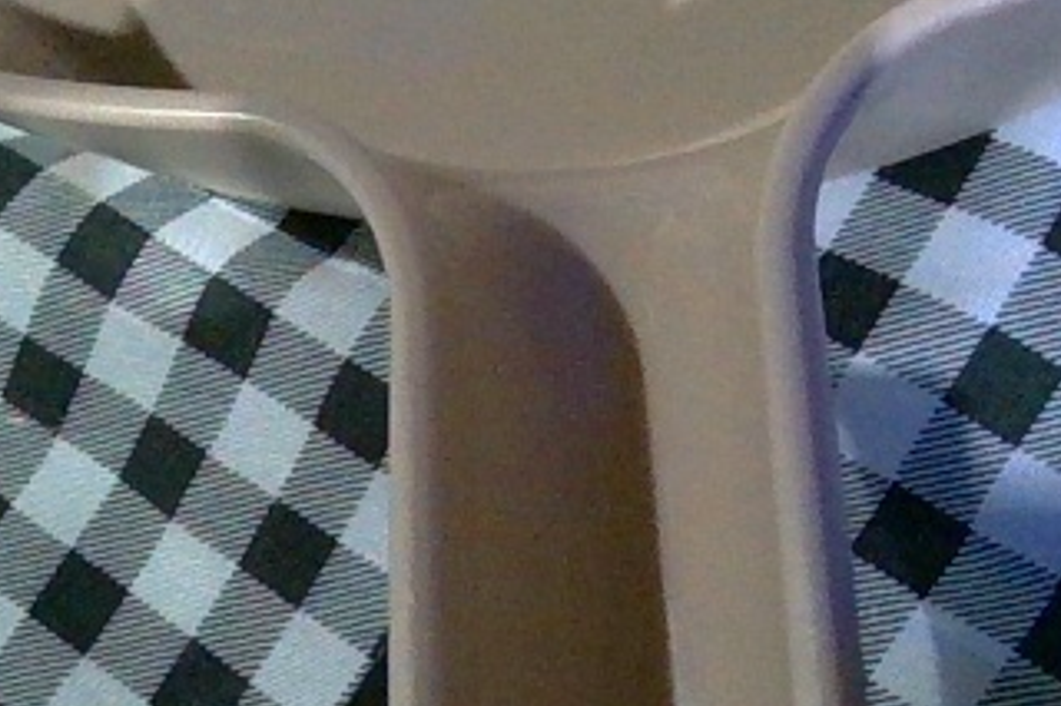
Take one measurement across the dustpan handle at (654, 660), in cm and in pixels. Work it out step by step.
Physical span ~ 2.7 cm
Endpoints: (392, 664), (853, 657)
Span in pixels = sqrt((853 - 392)**2 + (664 - 657)**2) = 461 px
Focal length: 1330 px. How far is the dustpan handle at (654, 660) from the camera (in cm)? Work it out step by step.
Depth = focal length * physical span / span in pixels = 1330 * 2.7 / 461 = 7.8 cm
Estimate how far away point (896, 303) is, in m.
0.152
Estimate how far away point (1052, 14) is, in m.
0.092
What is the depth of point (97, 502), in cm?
16.9
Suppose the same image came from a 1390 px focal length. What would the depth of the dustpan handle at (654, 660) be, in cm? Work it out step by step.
Depth = focal length * physical span / span in pixels = 1390 * 2.7 / 461 = 8.1 cm
